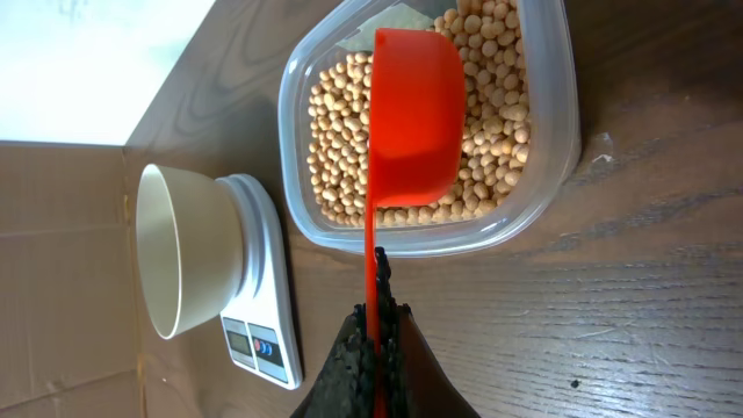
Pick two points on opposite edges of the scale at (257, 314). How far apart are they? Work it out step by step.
Real size ≈ 22.0 cm
Opposite edges: (236, 174), (266, 378)
Size in the image = √((266 - 236)² + (378 - 174)²) = 206 px
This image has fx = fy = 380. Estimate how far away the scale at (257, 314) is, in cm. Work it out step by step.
Distance = focal length × real size / size in the image = 380 × 22.0 / 206 = 40.6 cm
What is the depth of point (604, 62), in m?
0.16
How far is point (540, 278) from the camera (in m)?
0.19
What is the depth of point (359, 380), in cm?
6.7
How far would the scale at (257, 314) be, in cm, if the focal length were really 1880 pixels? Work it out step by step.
Distance = focal length × real size / size in the image = 1880 × 22.0 / 206 = 200.8 cm
